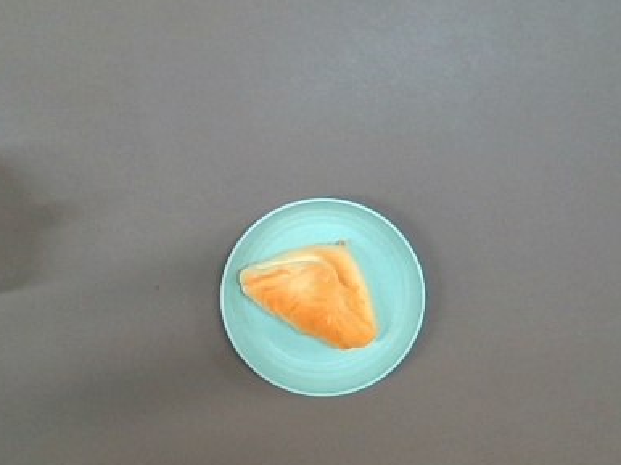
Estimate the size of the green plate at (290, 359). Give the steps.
Physical size ≈ 19.9 cm
Edge pixels: (221, 296), (423, 296)
Size in the image = 423 − 221 = 202 px
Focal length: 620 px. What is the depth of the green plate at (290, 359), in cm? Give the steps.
Depth = focal length × physical size ÷ size in the image = 620 × 19.9 ÷ 202 = 61.1 cm
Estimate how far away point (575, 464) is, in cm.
66.5
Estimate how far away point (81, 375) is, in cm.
64.4
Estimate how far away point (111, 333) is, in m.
0.636
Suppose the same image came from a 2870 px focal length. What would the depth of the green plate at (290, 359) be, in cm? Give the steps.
Depth = focal length × physical size ÷ size in the image = 2870 × 19.9 ÷ 202 = 282.7 cm
